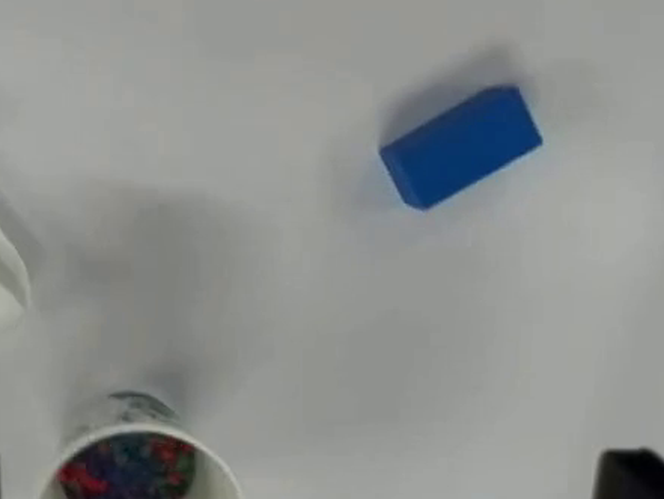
How far does the point at [470, 450] sit from the point at [414, 318]? [cm] 7.4
How far does the point at [539, 264] sit from the point at [390, 214]? [cm] 7.8
How far does the point at [15, 383] sit from the point at [422, 180]? [cm] 21.6
Camera-to-point at [390, 214] range? [cm] 55.3
Give the depth of the point at [470, 450] relative to the camera. [cm] 57.7
